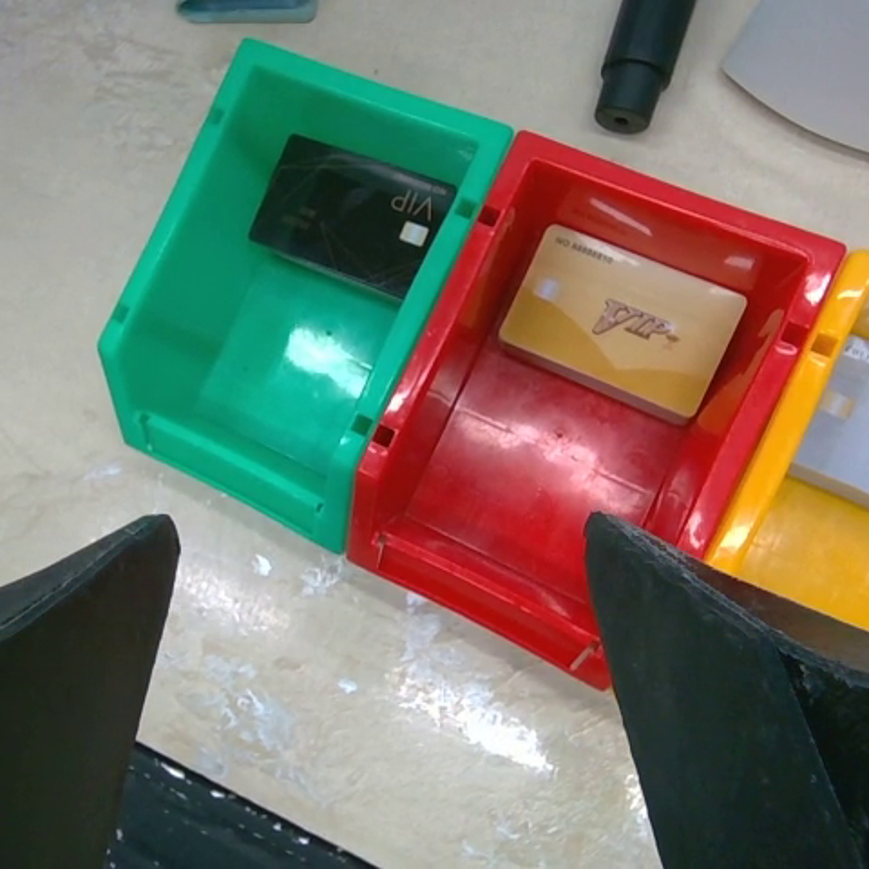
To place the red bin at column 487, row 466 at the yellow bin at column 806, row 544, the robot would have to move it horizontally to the right in the image.
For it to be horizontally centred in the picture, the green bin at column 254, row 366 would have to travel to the right.
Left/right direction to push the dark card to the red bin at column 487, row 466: right.
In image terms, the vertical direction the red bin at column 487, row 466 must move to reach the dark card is up.
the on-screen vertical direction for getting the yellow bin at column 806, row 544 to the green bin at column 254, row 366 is up
